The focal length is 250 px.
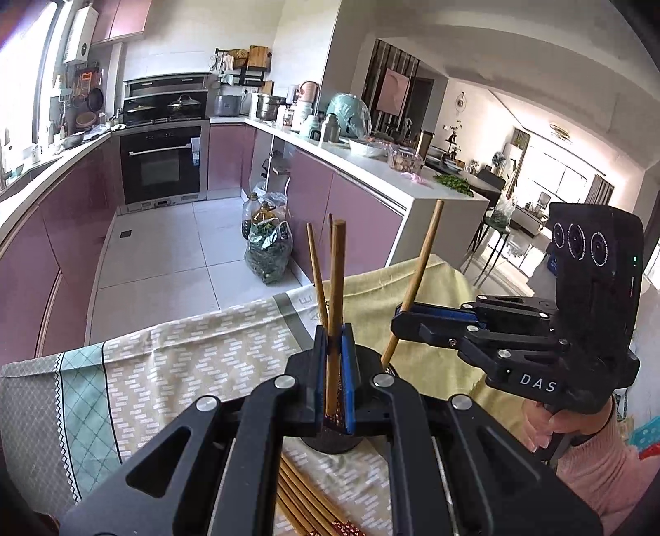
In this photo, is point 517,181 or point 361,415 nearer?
point 361,415

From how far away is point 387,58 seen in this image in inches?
102.21

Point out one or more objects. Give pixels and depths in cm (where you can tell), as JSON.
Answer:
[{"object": "wooden chopstick", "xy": [335, 289]}, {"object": "pink sleeve", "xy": [594, 454]}, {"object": "dark round holder", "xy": [331, 443], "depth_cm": 20.0}, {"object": "patterned cloth", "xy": [185, 363], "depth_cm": 26.0}]

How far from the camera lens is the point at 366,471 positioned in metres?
0.20

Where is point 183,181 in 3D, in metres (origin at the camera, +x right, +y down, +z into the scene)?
(-1.331, -0.772, 1.905)

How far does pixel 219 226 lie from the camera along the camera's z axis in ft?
6.05

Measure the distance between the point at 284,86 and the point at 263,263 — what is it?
1.68 metres

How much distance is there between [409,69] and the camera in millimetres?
2869

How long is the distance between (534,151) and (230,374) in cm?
757.3

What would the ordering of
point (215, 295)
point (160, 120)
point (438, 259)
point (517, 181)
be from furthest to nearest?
point (517, 181) → point (160, 120) → point (215, 295) → point (438, 259)

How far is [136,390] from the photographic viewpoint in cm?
20.7

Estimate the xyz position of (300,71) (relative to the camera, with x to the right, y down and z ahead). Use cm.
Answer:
(-25.8, -158.3, 159.6)

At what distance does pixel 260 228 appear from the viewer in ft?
4.74

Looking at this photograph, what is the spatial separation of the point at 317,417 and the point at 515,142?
780.9cm

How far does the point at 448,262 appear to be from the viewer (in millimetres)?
1084

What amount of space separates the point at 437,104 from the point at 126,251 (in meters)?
4.77

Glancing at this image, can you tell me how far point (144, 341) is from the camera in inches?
10.04

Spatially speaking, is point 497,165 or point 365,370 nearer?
point 365,370
